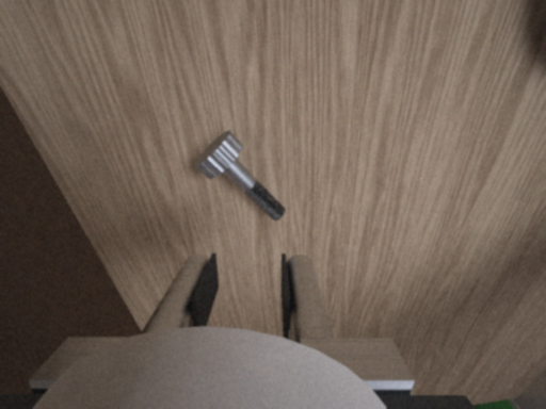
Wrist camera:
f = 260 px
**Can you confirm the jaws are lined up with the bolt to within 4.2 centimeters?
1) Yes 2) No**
1) Yes

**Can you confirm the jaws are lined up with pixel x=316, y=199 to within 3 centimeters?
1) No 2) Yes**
1) No

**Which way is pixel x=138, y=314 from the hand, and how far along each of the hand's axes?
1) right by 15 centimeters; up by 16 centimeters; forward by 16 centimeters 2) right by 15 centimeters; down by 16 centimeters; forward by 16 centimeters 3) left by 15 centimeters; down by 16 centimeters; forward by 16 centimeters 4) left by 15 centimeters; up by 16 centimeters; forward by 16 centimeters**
3) left by 15 centimeters; down by 16 centimeters; forward by 16 centimeters

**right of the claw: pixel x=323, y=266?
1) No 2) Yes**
2) Yes

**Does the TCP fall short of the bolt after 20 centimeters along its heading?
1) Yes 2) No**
2) No

